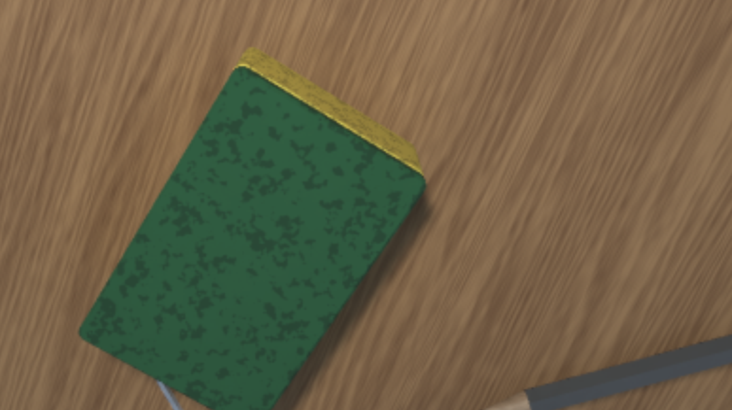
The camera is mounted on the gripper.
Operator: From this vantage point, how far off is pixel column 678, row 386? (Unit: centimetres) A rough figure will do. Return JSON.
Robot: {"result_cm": 34}
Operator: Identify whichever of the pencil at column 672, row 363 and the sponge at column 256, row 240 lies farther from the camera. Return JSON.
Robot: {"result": "pencil"}
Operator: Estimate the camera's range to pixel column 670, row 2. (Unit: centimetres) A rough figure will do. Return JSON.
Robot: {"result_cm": 30}
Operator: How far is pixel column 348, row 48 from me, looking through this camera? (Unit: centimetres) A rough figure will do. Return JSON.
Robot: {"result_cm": 30}
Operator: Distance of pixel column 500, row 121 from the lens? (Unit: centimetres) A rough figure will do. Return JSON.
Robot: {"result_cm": 31}
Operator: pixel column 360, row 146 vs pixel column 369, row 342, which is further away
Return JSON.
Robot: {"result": "pixel column 369, row 342"}
